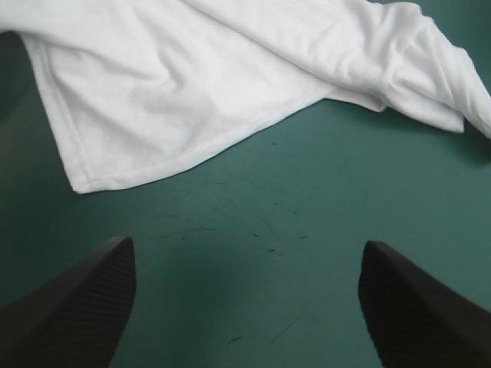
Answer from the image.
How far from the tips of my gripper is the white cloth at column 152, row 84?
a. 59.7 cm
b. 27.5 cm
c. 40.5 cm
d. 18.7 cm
b. 27.5 cm

